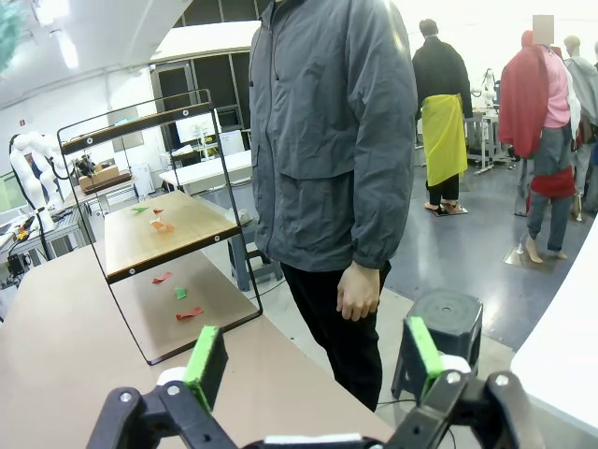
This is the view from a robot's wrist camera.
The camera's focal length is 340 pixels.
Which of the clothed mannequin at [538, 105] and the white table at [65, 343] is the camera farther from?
The clothed mannequin.
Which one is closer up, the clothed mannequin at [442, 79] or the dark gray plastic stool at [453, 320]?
The dark gray plastic stool.
